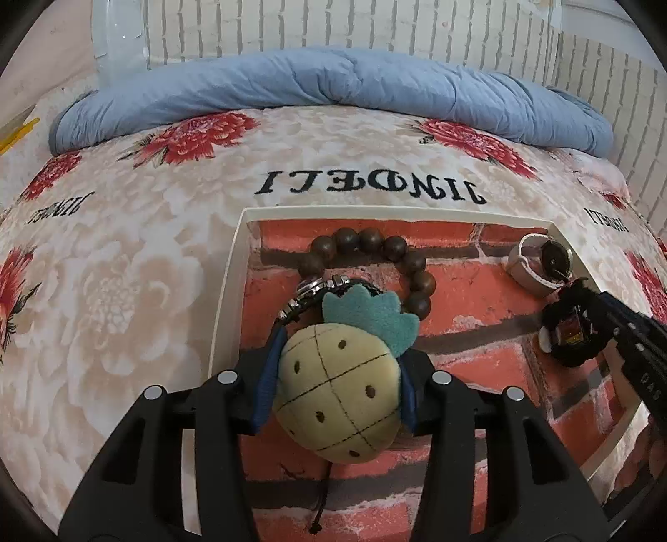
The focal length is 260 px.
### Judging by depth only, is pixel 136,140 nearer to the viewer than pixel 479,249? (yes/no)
no

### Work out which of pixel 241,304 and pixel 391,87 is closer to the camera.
pixel 241,304

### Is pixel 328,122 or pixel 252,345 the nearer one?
pixel 252,345

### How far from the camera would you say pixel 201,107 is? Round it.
0.45 metres

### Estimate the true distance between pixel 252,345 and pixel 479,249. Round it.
0.21 metres

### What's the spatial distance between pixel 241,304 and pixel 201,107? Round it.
0.55 metres

